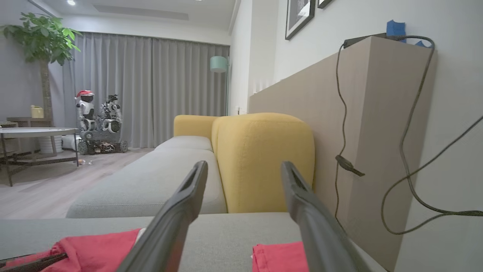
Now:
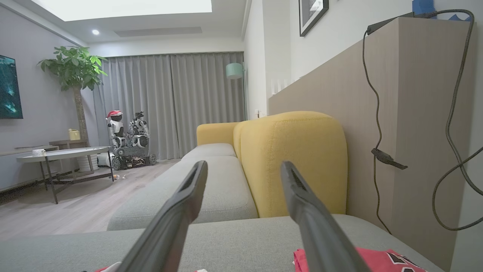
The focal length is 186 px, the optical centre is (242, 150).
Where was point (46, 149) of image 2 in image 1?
[2, 125]
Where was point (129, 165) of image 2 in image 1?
[98, 151]
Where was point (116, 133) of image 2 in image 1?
[85, 114]
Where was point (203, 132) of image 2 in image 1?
[181, 123]
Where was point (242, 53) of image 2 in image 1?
[228, 47]
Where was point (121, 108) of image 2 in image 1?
[93, 88]
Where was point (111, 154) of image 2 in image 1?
[78, 137]
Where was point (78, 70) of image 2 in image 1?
[48, 41]
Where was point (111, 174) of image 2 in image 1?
[76, 159]
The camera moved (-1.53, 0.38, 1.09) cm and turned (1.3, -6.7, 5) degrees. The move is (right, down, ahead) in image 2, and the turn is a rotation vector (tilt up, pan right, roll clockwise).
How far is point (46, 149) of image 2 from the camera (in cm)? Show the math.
Match in image 1: (2, 125)
Lens distortion: too large to triangulate
Estimated depth ≈ 213.7 cm
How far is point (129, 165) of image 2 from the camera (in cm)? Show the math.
Match in image 1: (98, 151)
Lens distortion: small
With the camera's turn undone = (98, 151) rotated by (-1.3, 6.7, -5) degrees = (131, 166)
Disparity in x = 131 − 129 = 2 px, too small to triangulate
Estimated depth ≈ 308.6 cm
